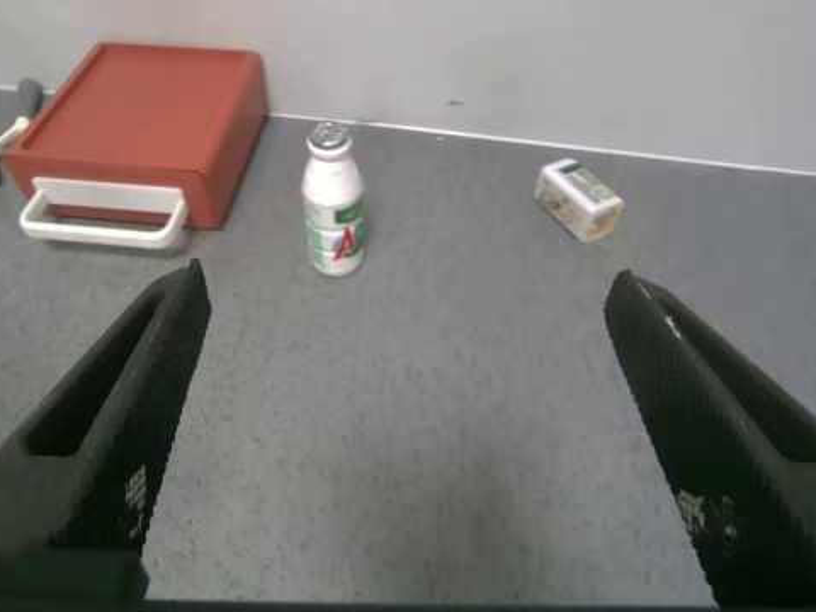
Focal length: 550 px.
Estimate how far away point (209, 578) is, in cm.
36.3
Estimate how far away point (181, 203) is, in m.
0.516
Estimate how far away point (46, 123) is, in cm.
54.4
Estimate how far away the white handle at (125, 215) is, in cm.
53.0
